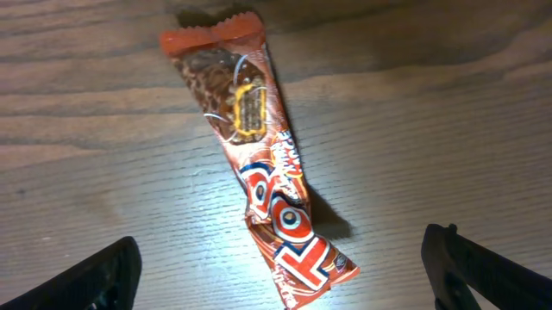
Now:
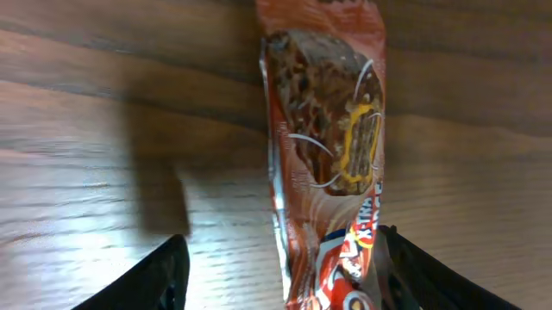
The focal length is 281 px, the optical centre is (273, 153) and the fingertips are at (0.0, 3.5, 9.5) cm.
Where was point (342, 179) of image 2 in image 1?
[239, 134]
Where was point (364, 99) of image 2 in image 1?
[244, 82]
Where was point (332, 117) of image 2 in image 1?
[221, 99]
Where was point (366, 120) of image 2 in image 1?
[250, 95]
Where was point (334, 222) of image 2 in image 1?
[242, 162]
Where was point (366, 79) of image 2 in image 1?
[243, 69]
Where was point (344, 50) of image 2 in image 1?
[223, 55]
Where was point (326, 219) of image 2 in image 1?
[237, 160]
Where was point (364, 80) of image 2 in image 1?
[241, 70]
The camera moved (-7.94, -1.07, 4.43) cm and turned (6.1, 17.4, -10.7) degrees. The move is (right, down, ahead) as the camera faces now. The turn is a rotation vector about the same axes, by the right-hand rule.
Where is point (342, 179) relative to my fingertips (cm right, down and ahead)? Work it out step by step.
Match in image 1: (239, 134)
Lens distortion: small
Corrected for the turn = (239, 134) rotated by (-6.1, -17.4, 10.7) degrees = (149, 149)
Shift in x = 149 - 342 = -193 px
Pixels from centre = 149 - 273 = -124 px
Depth = (focal length · move right - pixels from centre · move ahead) / shift = (281 · (-7.94) - (-124) · 4.43) / (-193) = (-2231.14 - (-549.32)) / (-193) = -1681.82 / (-193) = 8.7 cm
Right of the camera = (x - centre x) · depth / focal length = (342 - 273) · 8.7 / 281 = 2.1 cm
Down from the camera = (y - centre y) · depth / focal length = (179 - 153) · 8.7 / 281 = 0.8 cm
From the fingertips = (right, down, depth) - fingertips = (2.1, 0.8, 8.7) - (0.0, 3.5, 9.5) = (2.1, -2.7, -0.8) cm
Is that point where the fingertips would close? no
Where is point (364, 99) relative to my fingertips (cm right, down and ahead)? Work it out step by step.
Match in image 1: (244, 82)
Lens distortion: small
Corrected for the turn = (244, 82) rotated by (-6.1, -17.4, 10.7) degrees = (166, 97)
Shift in x = 166 - 364 = -198 px
Pixels from centre = 166 - 273 = -107 px
Depth = (focal length · move right - pixels from centre · move ahead) / shift = (281 · (-7.94) - (-107) · 4.43) / (-198) = (-2231.14 - (-474.01)) / (-198) = -1757.13 / (-198) = 8.9 cm
Right of the camera = (x - centre x) · depth / focal length = (364 - 273) · 8.9 / 281 = 2.9 cm
Down from the camera = (y - centre y) · depth / focal length = (99 - 153) · 8.9 / 281 = -1.7 cm
From the fingertips = (right, down, depth) - fingertips = (2.9, -1.7, 8.9) - (0.0, 3.5, 9.5) = (2.9, -5.2, -0.6) cm
Is that point where the fingertips would close? no
